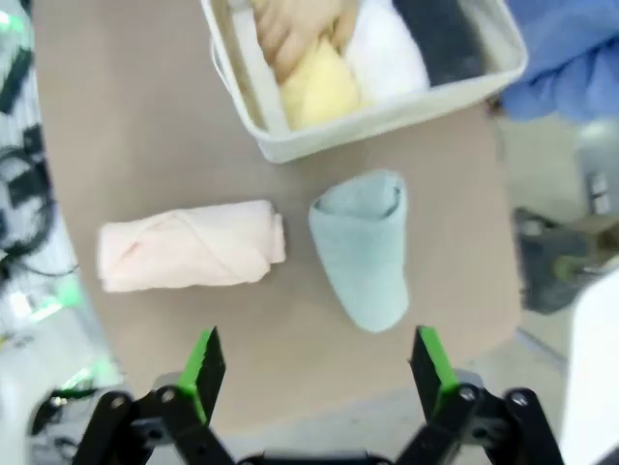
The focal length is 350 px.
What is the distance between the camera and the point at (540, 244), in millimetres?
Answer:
1038
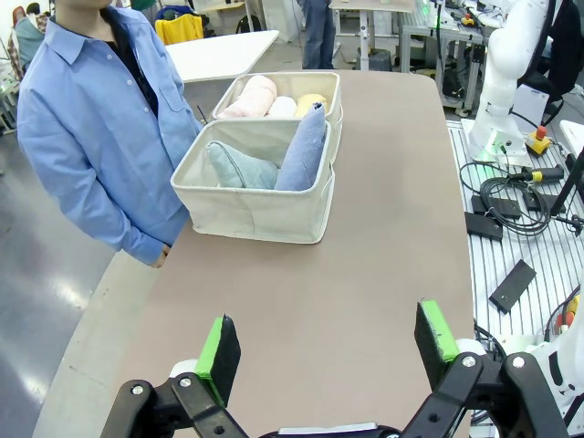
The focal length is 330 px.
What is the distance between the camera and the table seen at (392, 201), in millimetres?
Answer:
679
